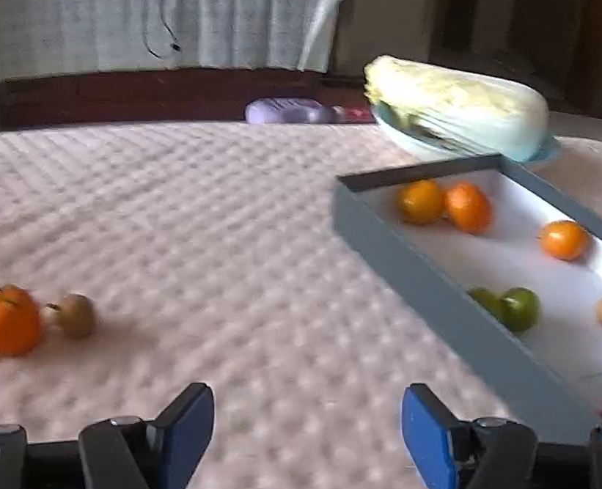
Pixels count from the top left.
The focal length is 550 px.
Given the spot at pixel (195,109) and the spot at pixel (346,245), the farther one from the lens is the spot at pixel (195,109).
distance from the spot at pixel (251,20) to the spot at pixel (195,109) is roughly 0.35 m
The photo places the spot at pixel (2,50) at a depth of 1.58 m.
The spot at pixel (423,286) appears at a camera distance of 0.32 m.
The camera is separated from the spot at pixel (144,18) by 1.60 m.
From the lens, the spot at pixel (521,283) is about 0.36 m away.
